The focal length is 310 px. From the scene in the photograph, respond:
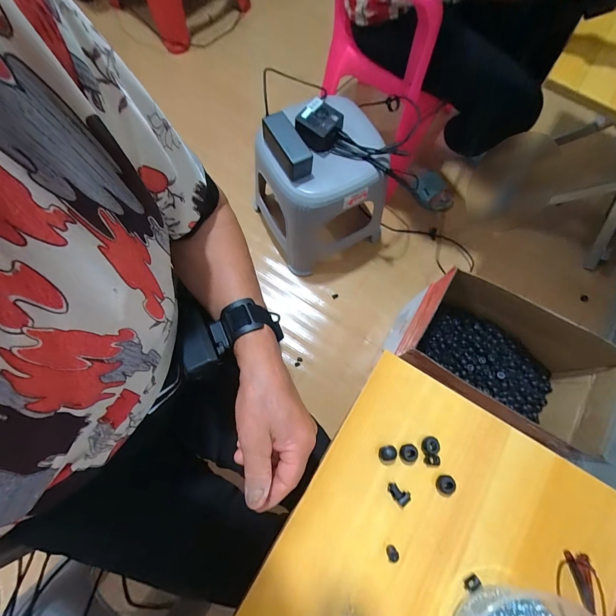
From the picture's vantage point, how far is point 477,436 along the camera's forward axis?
1.076 ft

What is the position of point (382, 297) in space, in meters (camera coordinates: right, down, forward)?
(0.215, -0.031, 0.886)

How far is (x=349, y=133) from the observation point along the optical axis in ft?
2.11

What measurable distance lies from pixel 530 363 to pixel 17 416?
0.87 m

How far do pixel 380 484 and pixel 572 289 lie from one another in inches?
37.40

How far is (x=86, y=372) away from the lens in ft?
0.70

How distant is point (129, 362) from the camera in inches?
9.62

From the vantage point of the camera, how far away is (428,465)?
31.7 cm

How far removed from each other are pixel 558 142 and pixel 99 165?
113.2 cm

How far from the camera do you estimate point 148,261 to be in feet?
0.77

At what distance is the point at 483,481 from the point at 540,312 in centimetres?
39.8

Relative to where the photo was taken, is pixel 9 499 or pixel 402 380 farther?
pixel 402 380

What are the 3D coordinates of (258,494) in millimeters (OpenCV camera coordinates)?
(-41, 157, 258)

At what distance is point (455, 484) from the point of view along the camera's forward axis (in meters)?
0.31

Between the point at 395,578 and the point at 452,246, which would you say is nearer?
the point at 395,578

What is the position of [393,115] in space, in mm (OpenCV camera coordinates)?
(212, -474, 757)

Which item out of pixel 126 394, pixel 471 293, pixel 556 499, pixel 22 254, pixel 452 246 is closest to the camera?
pixel 22 254

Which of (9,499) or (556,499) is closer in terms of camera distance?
(9,499)

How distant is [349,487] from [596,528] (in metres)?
0.25

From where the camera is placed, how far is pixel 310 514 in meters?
0.31

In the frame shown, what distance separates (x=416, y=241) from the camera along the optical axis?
0.92m

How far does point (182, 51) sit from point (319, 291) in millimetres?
1084

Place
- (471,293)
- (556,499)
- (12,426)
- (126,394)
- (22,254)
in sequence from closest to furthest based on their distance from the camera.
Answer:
(22,254) → (12,426) → (126,394) → (556,499) → (471,293)
